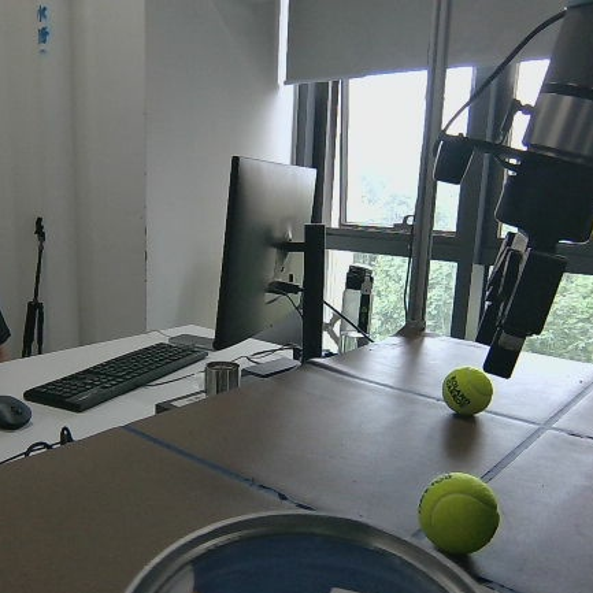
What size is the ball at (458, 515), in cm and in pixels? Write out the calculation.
Physical span ≈ 6.6 cm
Opposite edges: (458, 473), (458, 553)
Apparent span = 553 - 473 = 80 px
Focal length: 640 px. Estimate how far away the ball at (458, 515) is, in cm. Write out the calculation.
Depth = focal length · physical span / apparent span = 640 · 6.6 / 80 = 52.8 cm
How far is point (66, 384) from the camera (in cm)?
122.8
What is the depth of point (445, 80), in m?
1.281
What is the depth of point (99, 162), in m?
2.451
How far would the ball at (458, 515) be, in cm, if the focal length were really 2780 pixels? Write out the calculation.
Depth = focal length · physical span / apparent span = 2780 · 6.6 / 80 = 229.3 cm
